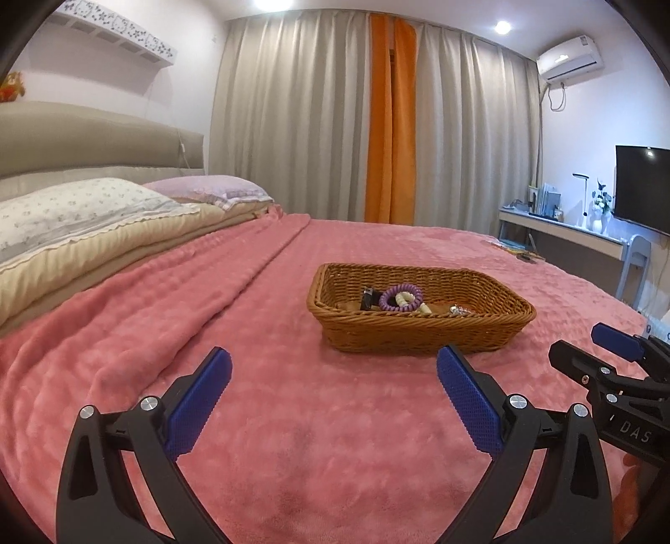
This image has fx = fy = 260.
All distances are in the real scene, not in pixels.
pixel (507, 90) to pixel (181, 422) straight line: 299.6 centimeters.
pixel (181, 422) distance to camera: 6.2 centimeters.
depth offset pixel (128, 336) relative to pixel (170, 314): -7.1 centimeters.
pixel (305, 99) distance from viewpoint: 176.6 centimeters.
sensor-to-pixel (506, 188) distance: 191.9 centimeters.
